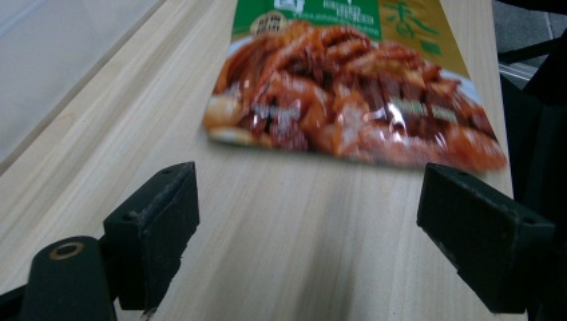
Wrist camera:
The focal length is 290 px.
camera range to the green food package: 0.176m
